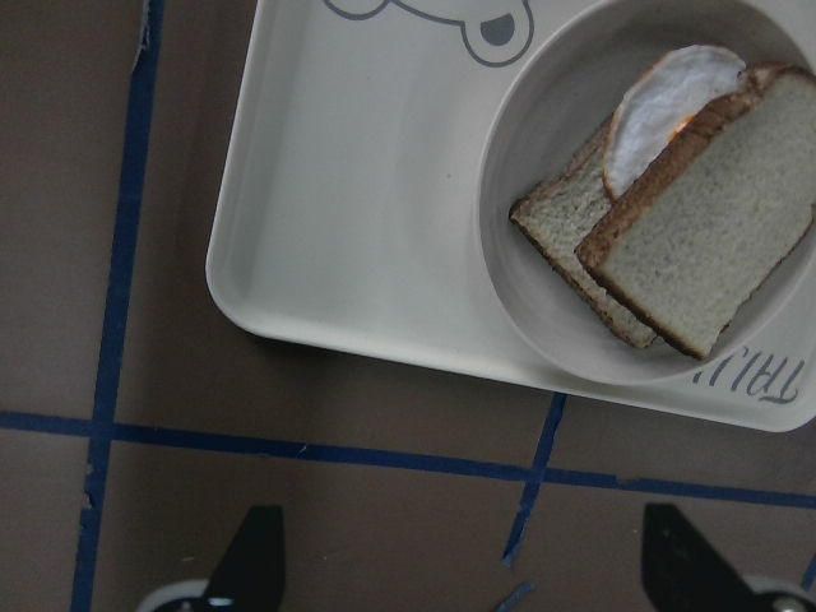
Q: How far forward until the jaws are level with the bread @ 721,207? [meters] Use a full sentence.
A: Looking down the gripper's axis, the fingertips are behind the bread @ 721,207 by 0.130 m.
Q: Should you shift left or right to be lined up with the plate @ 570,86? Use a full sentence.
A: To line up with the plate @ 570,86, the gripper must shift right.
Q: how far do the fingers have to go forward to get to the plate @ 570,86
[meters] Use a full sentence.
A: Ignoring sideways offset, the plate @ 570,86 is ahead of the fingertips along the approach axis by 0.151 m.
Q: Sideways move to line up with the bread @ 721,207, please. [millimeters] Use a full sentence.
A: Centering the tool tip on the bread @ 721,207 calls for a sideways translation of 132 mm right.
